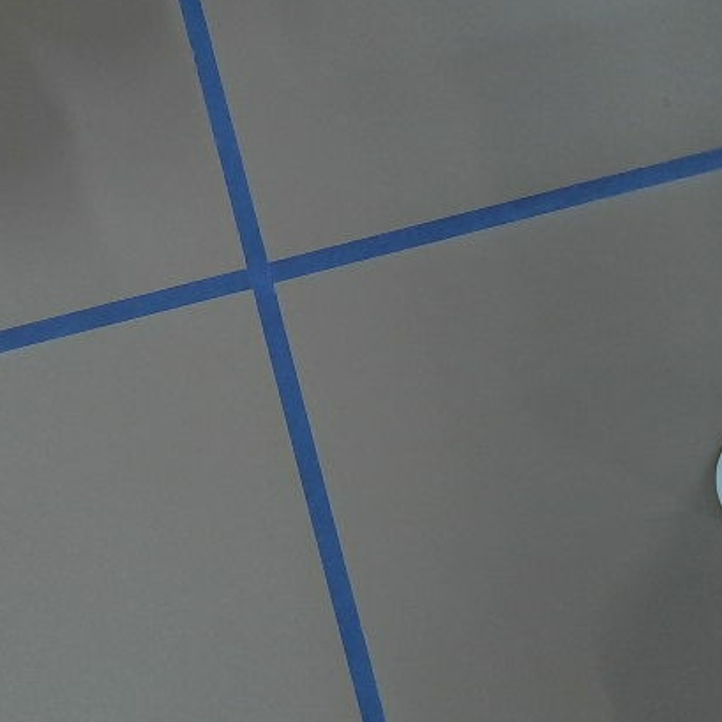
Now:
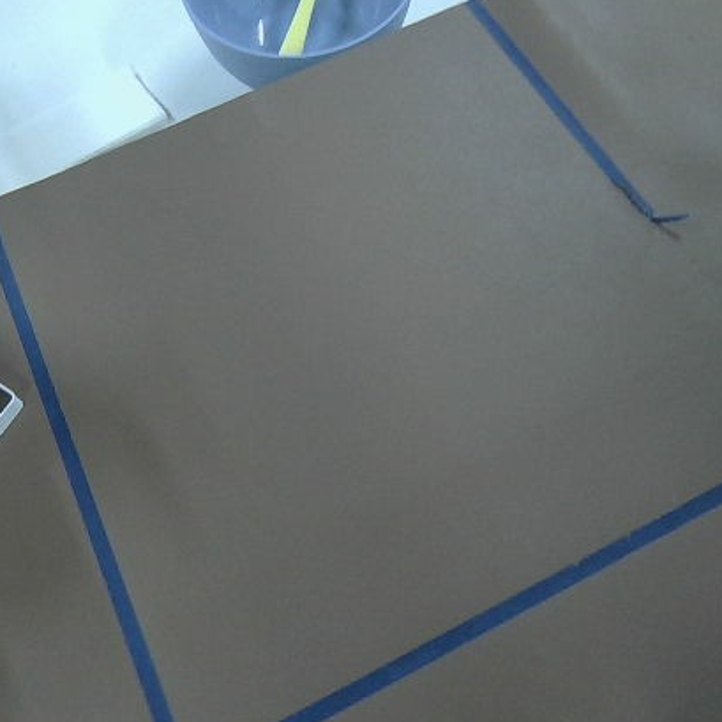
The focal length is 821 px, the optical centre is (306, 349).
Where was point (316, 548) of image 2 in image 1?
[450, 62]
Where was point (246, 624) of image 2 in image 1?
[352, 129]
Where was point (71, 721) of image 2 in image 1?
[139, 191]
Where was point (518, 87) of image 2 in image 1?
out of view
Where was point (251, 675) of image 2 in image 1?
[349, 184]
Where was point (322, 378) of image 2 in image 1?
out of view
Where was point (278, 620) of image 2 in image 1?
[389, 133]
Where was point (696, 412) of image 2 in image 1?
out of view
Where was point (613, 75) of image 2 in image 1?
out of view
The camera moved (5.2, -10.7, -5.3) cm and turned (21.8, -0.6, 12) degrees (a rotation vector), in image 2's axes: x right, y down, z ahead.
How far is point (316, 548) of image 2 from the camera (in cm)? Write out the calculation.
Same point in image 1: (450, 62)
Lens distortion: small
Corrected for the turn = (450, 62) rotated by (-21.8, 0.6, -12) degrees = (422, 360)
Parallax in y = 360 - 548 = -188 px
Pixels from centre = 360 - 349 = 11 px
Depth = (focal length * move down - pixels from centre * move ahead) / parallax = (821 * (-10.7) - 11 * (-5.3)) / (-188) = (-8784.7 - (-58.3)) / (-188) = -8726.4 / (-188) = 46.4 cm
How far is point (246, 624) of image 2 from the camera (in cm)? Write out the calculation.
Same point in image 1: (352, 129)
Lens distortion: small
Corrected for the turn = (352, 129) rotated by (-21.8, 0.6, -12) degrees = (346, 439)
Parallax in y = 439 - 624 = -185 px
Pixels from centre = 439 - 349 = 90 px
Depth = (focal length * move down - pixels from centre * move ahead) / parallax = (821 * (-10.7) - 90 * (-5.3)) / (-185) = (-8784.7 - (-477)) / (-185) = -8307.7 / (-185) = 44.9 cm
